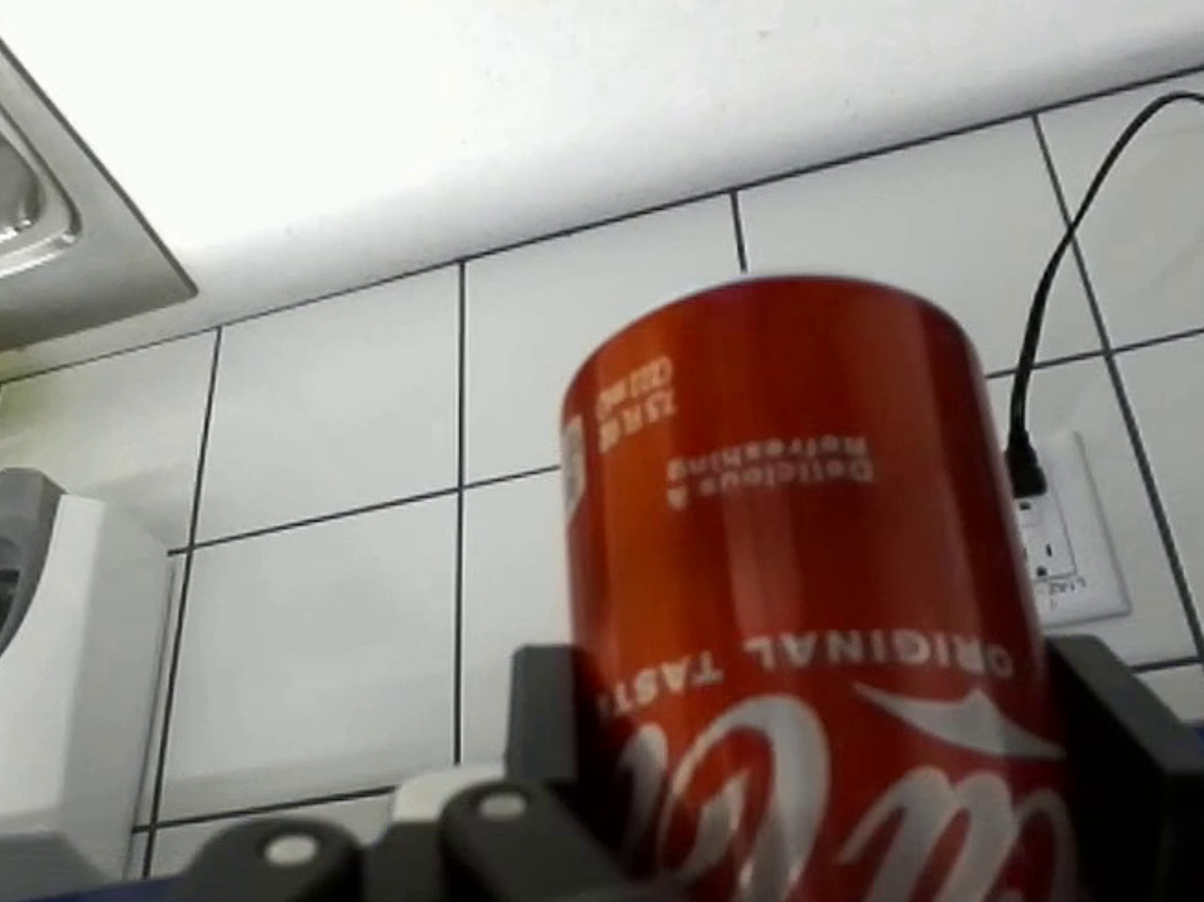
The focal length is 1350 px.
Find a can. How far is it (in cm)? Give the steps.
Position in the image: (808, 528)
Opposite edges: (593, 703), (1035, 617)
Span in pixels = √((1035 − 593)² + (703 − 617)²) = 450 px
Actual span ≈ 5.0 cm
Depth = focal length × actual span / span in pixels = 1350 × 5.0 / 450 = 15.0 cm
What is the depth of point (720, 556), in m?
0.145
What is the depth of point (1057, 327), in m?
0.774
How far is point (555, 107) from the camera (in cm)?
86.4
